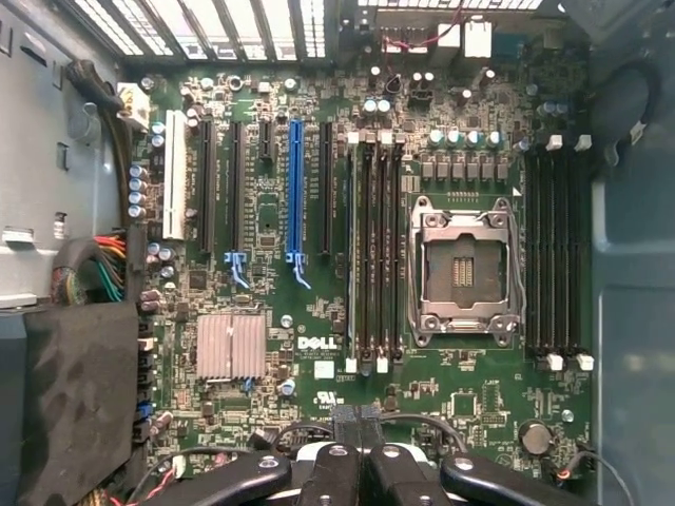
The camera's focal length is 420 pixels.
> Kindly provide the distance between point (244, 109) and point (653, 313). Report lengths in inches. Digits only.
11.3
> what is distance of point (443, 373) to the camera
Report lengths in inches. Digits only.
11.3
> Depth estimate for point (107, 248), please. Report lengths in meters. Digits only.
0.249
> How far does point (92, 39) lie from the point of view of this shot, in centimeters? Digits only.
25.1
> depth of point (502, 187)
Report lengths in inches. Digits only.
11.4
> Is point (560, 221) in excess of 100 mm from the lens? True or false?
true
